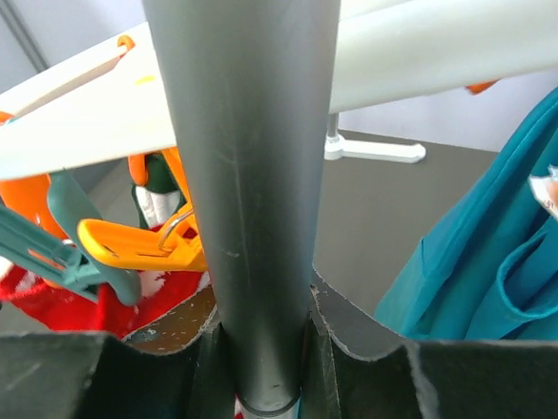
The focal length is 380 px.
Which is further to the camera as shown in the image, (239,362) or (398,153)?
(398,153)

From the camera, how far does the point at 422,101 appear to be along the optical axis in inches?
29.61

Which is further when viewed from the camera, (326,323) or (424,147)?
(424,147)

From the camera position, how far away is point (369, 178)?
0.744m

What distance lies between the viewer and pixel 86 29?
34.61 inches

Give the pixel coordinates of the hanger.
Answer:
[78, 112]

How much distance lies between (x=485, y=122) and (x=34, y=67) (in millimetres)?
1121

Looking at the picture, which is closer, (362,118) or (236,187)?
(236,187)

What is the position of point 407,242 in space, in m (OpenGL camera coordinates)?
(0.219, -0.057, -0.636)

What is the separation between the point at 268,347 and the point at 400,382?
0.054 m

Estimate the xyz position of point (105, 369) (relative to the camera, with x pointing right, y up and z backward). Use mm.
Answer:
(-17, -15, -36)

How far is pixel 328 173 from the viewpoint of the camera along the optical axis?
76.2 cm

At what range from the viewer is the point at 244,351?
0.296 feet

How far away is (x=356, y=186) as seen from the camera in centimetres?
73.1

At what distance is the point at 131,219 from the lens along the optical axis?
0.733 meters

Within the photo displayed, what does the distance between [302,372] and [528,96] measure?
76.5cm

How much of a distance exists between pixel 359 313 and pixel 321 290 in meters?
0.017

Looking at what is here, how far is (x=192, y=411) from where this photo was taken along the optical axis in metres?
0.061
